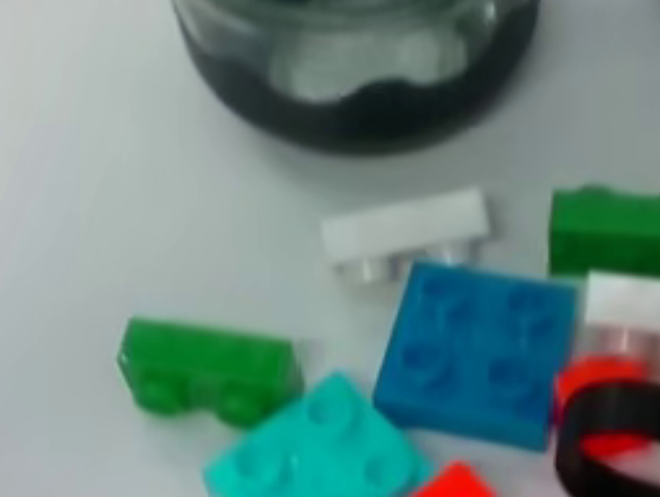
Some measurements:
3D distance between the green block at (180, 368) and the blue block at (482, 342) ... 2.1in
length of the green block at (180, 368) ... 1.3in
the blue block at (482, 342) camera distance ... 11.1in
viewer distance to the green block at (180, 368) ... 11.2in
gripper opening for the blue block at (482, 342) ... 1.2in
the green block at (180, 368) breadth ... 0.6in
